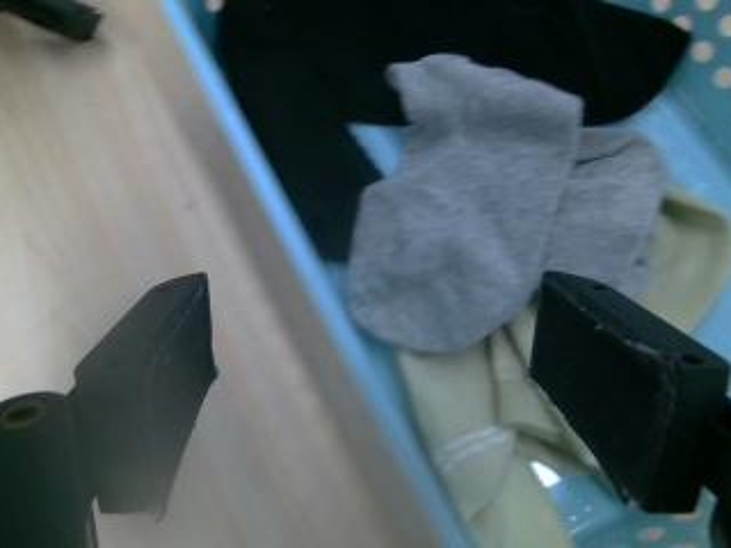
Operator: Which is further into the scene, the pale yellow sock at (483, 434) or the bare table at (17, 206)?
Robot: The bare table.
Operator: Estimate the camera's range to the spot at (177, 313). (Unit: inches)
Robot: 3.2 inches.
Operator: If I drew a straight line from the bare table at (17, 206) to the black sock at (325, 103), how long would it be? (Unit: inches)
Robot: 6.4 inches.
Operator: Camera distance of the black sock at (325, 103)? (Unit: inches)
Robot: 9.1 inches.
Operator: Straight-line distance, the grey sock at (483, 215) to the spot at (686, 35)? (Unit: inches)
Robot: 5.0 inches.
Operator: Tell me the distance between the camera and the grey sock at (483, 215). (Unit: inches)
Robot: 8.1 inches.
Operator: What's the depth of the spot at (252, 211) in this frame? (Unit: inches)
Robot: 9.2 inches.
Operator: Looking at this photo, what's the depth of the spot at (515, 444)? (Unit: inches)
Robot: 7.7 inches.
